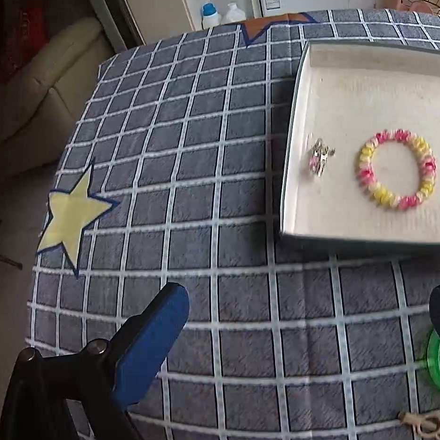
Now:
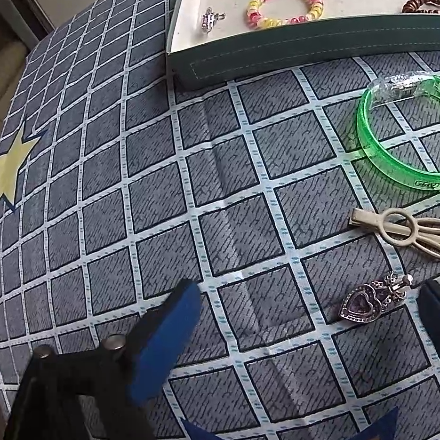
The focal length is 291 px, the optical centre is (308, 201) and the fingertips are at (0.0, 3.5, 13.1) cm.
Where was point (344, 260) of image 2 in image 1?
[386, 438]
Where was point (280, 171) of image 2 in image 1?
[360, 366]
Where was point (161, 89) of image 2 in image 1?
[259, 235]
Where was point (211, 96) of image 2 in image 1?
[311, 269]
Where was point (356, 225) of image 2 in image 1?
[402, 419]
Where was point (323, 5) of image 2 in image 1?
[434, 179]
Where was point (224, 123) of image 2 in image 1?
[321, 306]
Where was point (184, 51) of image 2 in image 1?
[299, 235]
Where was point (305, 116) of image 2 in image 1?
[392, 321]
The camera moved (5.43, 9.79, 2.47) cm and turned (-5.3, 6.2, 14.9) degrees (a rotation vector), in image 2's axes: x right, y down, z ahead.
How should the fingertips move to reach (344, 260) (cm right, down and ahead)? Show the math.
In image 1: (386, 438)
Lens distortion: too large to triangulate
Depth by eye ≈ 13.3 cm
Right of the camera = (x - centre x) × depth / focal length = (344 - 308) × 13.3 / 291 = 1.6 cm
Down from the camera = (y - centre y) × depth / focal length = (260 - 201) × 13.3 / 291 = 2.7 cm
From the fingertips = (right, down, depth) - fingertips = (1.6, 2.7, 13.3) - (0.0, 3.5, 13.1) = (1.6, -0.8, 0.2) cm
If I closed now, would that point be between the fingertips? yes
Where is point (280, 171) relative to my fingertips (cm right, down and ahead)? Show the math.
In image 1: (360, 366)
Lens distortion: too large to triangulate
Depth by eye ≈ 15.3 cm
Right of the camera = (x - centre x) × depth / focal length = (280 - 308) × 15.3 / 291 = -1.5 cm
Down from the camera = (y - centre y) × depth / focal length = (171 - 201) × 15.3 / 291 = -1.6 cm
From the fingertips = (right, down, depth) - fingertips = (-1.5, -1.6, 15.3) - (0.0, 3.5, 13.1) = (-1.5, -5.1, 2.2) cm
If I closed now, would that point be between the fingertips? no
